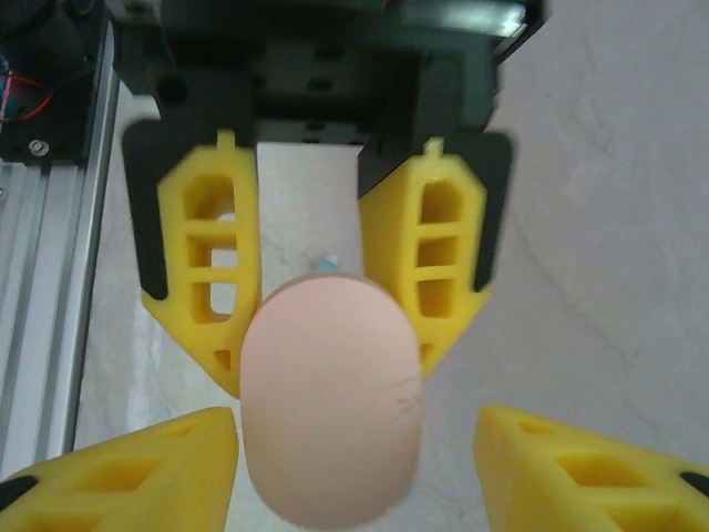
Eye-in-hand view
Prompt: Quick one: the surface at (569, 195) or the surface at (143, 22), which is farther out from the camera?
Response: The surface at (569, 195)

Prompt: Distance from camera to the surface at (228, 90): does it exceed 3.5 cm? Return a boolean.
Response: True

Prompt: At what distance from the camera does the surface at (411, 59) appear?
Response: 9 cm

